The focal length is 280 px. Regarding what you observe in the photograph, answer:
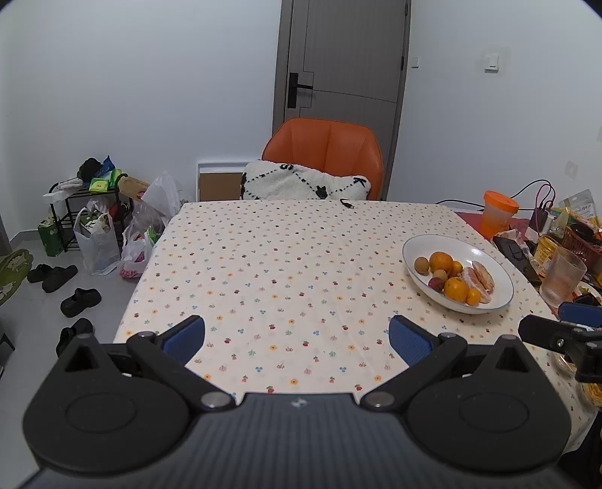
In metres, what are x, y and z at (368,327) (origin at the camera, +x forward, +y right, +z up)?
(0.336, 0.088, -0.096)

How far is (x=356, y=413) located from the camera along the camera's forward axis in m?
0.054

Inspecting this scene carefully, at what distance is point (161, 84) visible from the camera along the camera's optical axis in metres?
1.381

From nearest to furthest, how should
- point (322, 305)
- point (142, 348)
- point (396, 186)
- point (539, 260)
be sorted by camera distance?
point (142, 348)
point (322, 305)
point (539, 260)
point (396, 186)

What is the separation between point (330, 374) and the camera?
0.276m

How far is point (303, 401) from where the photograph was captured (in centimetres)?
5.9

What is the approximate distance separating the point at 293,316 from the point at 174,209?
57.70 inches

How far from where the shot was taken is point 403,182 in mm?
1824

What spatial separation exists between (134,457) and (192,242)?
18.58 inches

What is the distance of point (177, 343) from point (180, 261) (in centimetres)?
34.9

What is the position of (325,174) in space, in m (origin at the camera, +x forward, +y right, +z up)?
(1.031, 0.099, 0.290)

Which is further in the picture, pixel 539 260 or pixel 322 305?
pixel 539 260

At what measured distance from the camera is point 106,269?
1.482 m

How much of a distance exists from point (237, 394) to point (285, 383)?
4.9cm

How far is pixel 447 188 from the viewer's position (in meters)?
1.369

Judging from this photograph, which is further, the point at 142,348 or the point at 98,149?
the point at 98,149

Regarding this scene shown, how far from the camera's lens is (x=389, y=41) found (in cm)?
144.9

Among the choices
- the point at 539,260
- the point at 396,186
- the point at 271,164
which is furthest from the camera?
the point at 396,186

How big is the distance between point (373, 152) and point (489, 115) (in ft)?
2.155

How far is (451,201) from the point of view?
4.342ft

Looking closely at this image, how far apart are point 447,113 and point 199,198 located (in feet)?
5.295

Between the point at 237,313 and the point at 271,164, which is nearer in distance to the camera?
the point at 237,313

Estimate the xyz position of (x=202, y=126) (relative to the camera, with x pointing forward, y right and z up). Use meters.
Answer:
(1.597, -0.615, 0.797)
